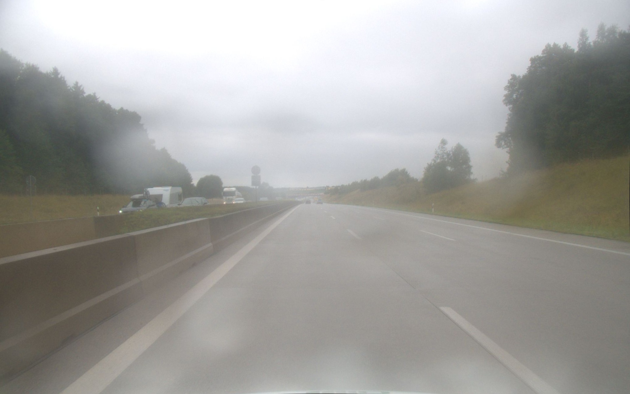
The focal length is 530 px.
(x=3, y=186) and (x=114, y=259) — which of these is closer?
(x=114, y=259)

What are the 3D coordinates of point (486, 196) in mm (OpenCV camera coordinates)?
(16889, 305, 53715)

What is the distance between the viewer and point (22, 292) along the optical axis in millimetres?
4727

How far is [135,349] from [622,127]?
187 ft

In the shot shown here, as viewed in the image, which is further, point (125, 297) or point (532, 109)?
point (532, 109)

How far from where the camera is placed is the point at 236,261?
1255cm

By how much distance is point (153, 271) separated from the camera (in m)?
8.57

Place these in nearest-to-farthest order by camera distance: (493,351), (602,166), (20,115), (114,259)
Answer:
(493,351) → (114,259) → (602,166) → (20,115)

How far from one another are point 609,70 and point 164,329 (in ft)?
192

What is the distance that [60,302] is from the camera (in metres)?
5.36

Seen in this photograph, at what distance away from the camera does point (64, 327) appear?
5.25 meters

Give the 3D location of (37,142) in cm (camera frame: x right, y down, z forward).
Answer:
(-4080, -706, 7648)

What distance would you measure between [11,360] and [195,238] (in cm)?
729

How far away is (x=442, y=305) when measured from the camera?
7.48 m

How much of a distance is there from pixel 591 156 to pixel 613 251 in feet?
147

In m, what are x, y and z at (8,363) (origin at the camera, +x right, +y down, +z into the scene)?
(-2.52, 1.31, 4.29)

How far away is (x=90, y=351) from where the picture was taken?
5.24 m

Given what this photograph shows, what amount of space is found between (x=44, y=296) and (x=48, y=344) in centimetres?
48

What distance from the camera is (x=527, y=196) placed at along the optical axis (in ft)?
149

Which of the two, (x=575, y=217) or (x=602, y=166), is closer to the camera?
(x=575, y=217)

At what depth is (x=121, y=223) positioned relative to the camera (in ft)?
50.4

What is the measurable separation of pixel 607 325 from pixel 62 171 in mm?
83415

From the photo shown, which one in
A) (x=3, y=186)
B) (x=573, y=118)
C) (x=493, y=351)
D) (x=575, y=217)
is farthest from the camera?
(x=3, y=186)
